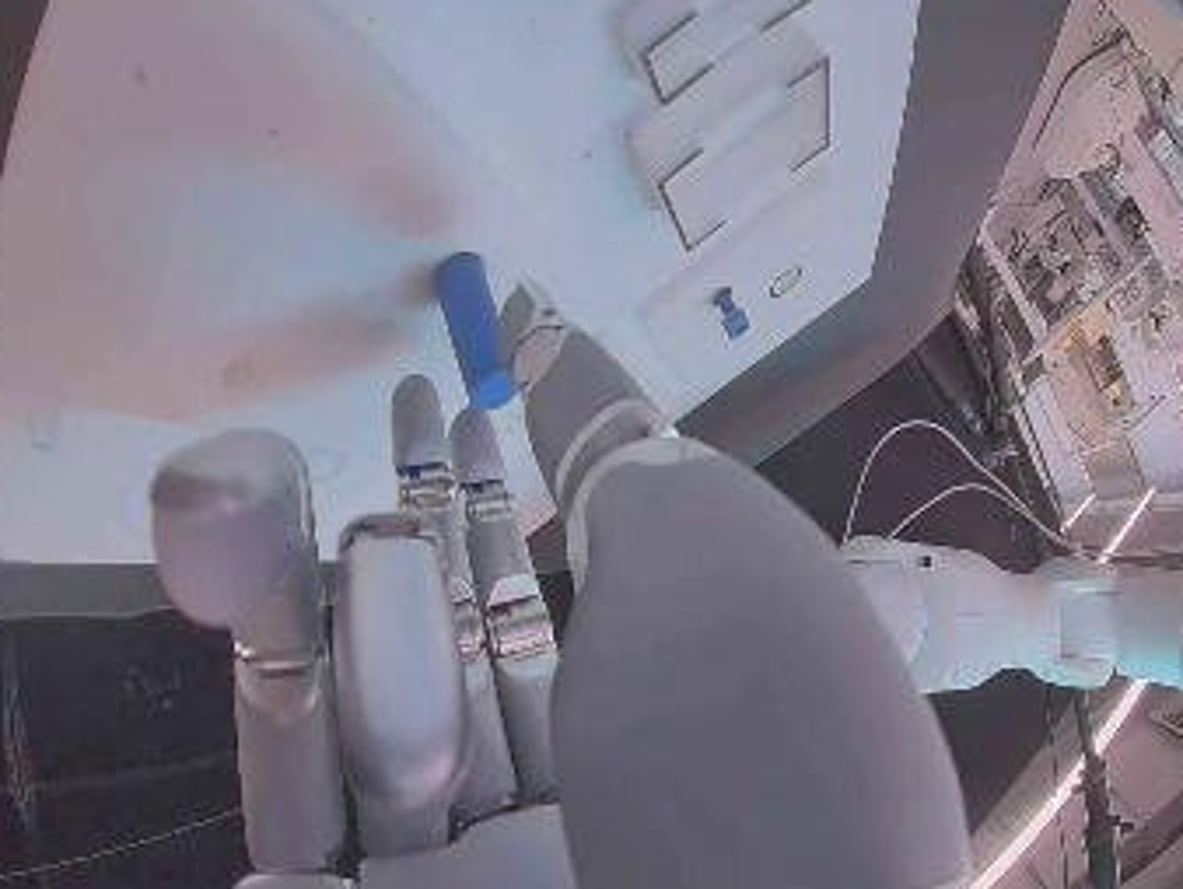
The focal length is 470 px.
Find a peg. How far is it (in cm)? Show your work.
Location: (474, 330)
Opposite edges: (452, 258), (499, 408)
Size in pixels = √((499 − 452)² + (408 − 258)²) = 157 px
Real size ≈ 4.4 cm
Depth = focal length × real size ÷ size in pixels = 470 × 4.4 ÷ 157 = 13.2 cm
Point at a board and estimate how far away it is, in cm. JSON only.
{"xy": [236, 141], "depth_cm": 7.8}
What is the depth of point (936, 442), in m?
0.67
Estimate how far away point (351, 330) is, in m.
0.15
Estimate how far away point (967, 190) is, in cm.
27.7
